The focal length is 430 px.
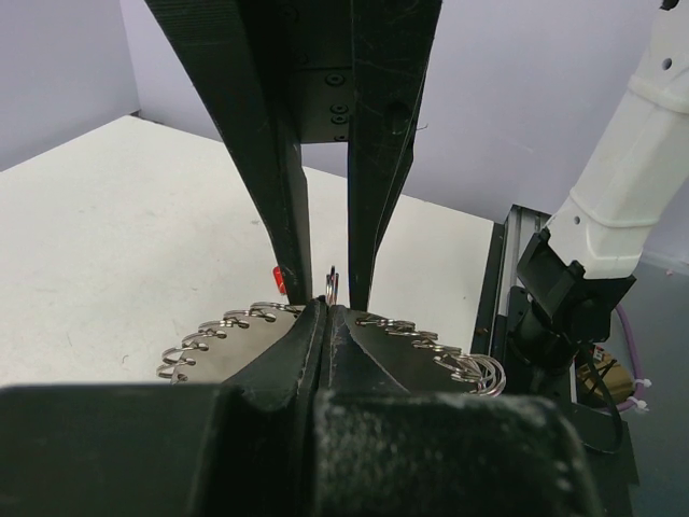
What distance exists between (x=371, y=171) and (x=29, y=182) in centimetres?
67.2

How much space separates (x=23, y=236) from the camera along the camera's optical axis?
0.52 metres

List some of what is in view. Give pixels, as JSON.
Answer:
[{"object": "keyring", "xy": [221, 332]}]

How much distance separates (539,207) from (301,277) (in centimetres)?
62.6

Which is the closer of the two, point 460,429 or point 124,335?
point 460,429

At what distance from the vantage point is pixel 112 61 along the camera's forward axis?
0.76 metres

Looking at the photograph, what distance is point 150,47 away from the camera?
29.94 inches

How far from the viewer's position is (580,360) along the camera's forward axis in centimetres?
46.7

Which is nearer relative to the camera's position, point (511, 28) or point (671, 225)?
point (511, 28)

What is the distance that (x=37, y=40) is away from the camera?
626 millimetres

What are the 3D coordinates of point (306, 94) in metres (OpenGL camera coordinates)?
(-0.011, 0.051, -0.128)

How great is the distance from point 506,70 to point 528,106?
59 millimetres

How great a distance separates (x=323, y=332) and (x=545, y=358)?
0.39m

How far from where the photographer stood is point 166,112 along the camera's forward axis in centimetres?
83.2

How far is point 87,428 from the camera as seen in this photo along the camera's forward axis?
0.03 m

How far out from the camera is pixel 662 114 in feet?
0.88

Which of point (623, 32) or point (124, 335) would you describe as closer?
point (124, 335)

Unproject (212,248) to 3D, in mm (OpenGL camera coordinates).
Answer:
(-167, 19, -545)
